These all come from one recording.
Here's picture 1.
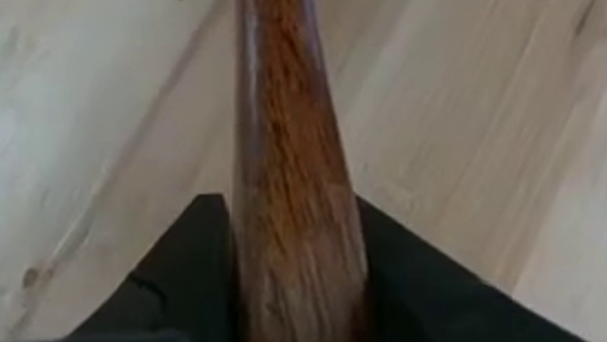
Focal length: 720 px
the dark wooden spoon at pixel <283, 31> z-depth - 95 millimeters
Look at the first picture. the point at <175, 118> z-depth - 131 millimeters
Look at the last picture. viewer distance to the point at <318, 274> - 84 millimeters
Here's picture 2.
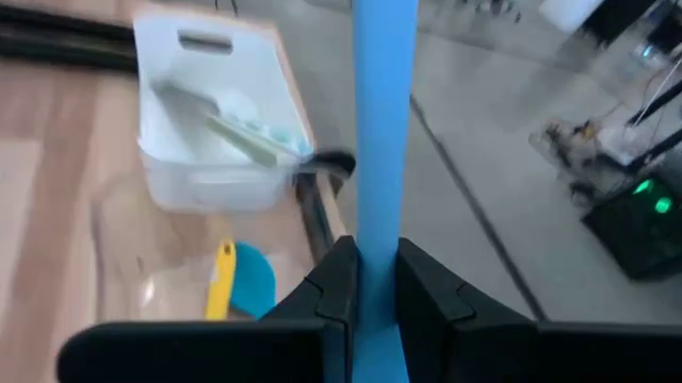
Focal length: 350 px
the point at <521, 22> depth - 4845 millimeters
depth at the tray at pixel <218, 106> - 325 millimeters
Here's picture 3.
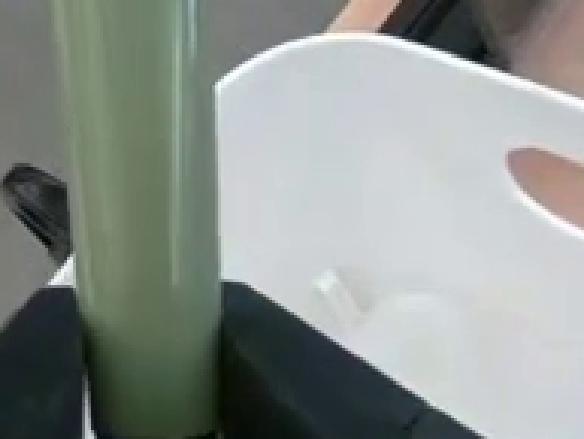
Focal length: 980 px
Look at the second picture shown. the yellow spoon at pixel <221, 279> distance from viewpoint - 271 millimeters
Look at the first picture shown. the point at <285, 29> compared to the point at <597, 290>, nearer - the point at <285, 29>
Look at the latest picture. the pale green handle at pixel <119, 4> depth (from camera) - 79 millimeters
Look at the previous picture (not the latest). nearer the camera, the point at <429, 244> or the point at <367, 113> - the point at <367, 113>
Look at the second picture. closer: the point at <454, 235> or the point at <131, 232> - the point at <131, 232>
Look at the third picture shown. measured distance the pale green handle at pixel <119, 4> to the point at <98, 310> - 28 millimeters
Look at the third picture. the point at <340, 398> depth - 79 millimeters
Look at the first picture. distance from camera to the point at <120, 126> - 128 millimeters
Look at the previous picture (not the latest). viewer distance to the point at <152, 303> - 267 millimeters
